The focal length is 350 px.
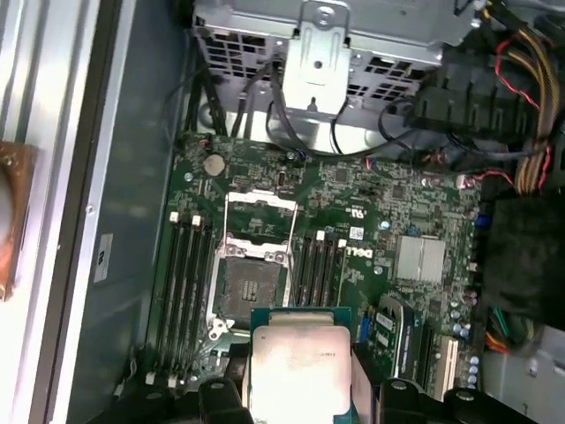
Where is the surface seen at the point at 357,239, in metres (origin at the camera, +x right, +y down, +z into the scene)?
(0.074, 0.024, 0.341)

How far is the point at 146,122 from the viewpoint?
0.852 ft

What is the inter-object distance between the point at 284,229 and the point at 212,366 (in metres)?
0.146

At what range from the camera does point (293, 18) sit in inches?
10.39

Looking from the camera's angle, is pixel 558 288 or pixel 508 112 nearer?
pixel 558 288

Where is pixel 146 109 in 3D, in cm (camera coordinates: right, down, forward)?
(-9.8, -7.8, 25.6)

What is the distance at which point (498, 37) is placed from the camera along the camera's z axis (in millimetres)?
260

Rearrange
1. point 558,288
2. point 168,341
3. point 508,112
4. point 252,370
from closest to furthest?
point 252,370 < point 558,288 < point 508,112 < point 168,341

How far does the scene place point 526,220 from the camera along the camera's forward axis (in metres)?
0.279

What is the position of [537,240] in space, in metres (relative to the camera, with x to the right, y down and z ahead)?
(0.196, 0.019, 0.265)

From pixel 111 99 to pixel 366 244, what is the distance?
9.85 inches

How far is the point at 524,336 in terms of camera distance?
0.929ft

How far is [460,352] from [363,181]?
19.1cm

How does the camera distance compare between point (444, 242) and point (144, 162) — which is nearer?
point (144, 162)

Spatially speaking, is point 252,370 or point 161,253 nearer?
point 252,370

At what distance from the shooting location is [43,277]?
1.141ft

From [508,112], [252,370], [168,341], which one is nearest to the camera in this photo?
[252,370]

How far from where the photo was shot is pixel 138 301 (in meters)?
0.302

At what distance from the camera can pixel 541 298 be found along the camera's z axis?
9.98 inches

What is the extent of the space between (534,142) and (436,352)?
0.206m

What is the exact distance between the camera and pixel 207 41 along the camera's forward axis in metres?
0.285

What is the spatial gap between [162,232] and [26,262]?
0.148 metres

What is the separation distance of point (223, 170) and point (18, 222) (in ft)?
0.686
